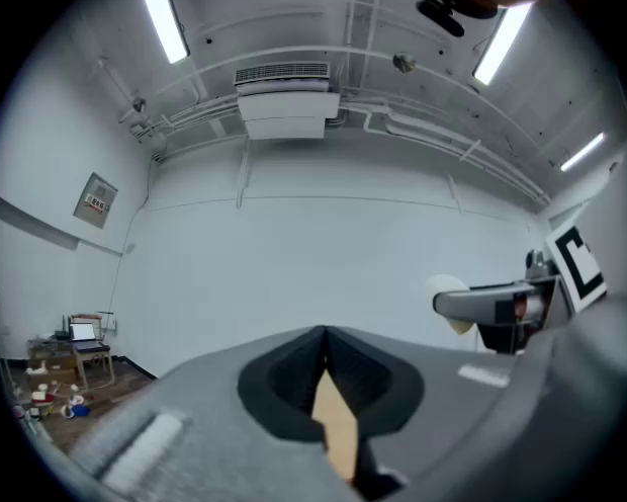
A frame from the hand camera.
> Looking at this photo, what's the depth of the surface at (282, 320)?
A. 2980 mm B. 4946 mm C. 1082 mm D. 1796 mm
C
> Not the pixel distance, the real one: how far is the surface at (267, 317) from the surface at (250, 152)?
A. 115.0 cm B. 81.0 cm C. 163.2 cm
C
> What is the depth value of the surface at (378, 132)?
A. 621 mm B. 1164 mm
B
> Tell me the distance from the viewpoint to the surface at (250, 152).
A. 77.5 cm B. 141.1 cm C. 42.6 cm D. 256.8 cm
B
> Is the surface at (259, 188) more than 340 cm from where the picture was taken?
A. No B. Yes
A
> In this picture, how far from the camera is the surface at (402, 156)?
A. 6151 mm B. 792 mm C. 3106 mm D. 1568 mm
D
